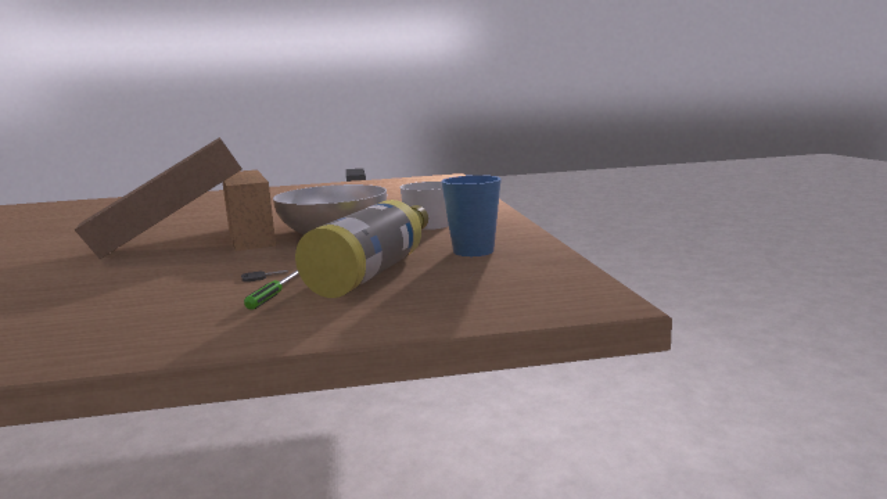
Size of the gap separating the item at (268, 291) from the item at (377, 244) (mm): 24
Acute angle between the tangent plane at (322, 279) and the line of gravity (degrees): 0
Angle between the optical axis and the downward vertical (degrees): 75
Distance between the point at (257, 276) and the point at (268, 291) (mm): 79
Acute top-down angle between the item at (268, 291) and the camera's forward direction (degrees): 14
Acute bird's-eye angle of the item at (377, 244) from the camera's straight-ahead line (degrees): 23
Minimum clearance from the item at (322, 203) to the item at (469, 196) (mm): 115
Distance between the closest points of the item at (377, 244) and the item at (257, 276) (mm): 58
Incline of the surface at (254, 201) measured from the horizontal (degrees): 90
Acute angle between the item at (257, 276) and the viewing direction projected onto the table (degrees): 71
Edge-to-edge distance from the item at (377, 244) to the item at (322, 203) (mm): 55
